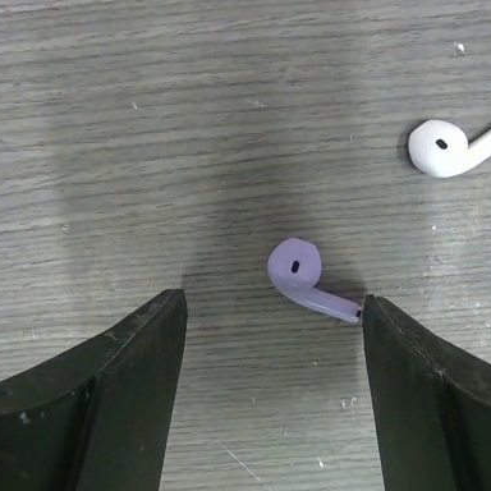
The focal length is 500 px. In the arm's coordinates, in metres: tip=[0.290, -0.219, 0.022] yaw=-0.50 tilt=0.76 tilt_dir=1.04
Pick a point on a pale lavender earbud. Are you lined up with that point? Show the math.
Pale lavender earbud: pixel (294, 264)
Going straight down, the gripper lands at: (271, 300)
Error right in the image ≈ 0.007 m
Error up in the image ≈ 0.012 m
Image right, in the arm's axes = (cos(yaw), sin(yaw)) = (cos(-0.50), sin(-0.50)) = (0.878, -0.479)
Image up, in the arm's axes = (-sin(yaw), cos(yaw)) = (0.479, 0.878)
Move = error right × image right + error up × image up = 0.007 × (0.878, -0.479) + 0.012 × (0.479, 0.878) = (0.012, 0.007) m
Goal = tip + move = (0.290, -0.219) + (0.012, 0.007) = (0.302, -0.212) m
Distance to move = √(0.012² + 0.007²) = 0.014 m
Lined up (within 0.02 m)? 0.014 < 0.02, so yes
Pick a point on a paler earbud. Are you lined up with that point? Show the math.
Paler earbud: pixel (441, 152)
Going straight down, the gripper lands at: (271, 300)
Error right in the image ≈ 0.046 m
Error up in the image ≈ 0.045 m
Image right, in the arm's axes = (cos(yaw), sin(yaw)) = (cos(-0.50), sin(-0.50)) = (0.878, -0.479)
Image up, in the arm's axes = (-sin(yaw), cos(yaw)) = (0.479, 0.878)
Move = error right × image right + error up × image up = 0.046 × (0.878, -0.479) + 0.045 × (0.479, 0.878) = (0.062, 0.017) m
Goal = tip + move = (0.290, -0.219) + (0.062, 0.017) = (0.352, -0.202) m
Distance to move = √(0.062² + 0.017²) = 0.064 m
Lined up (within 0.02 m)? 0.064 ≥ 0.02, so no
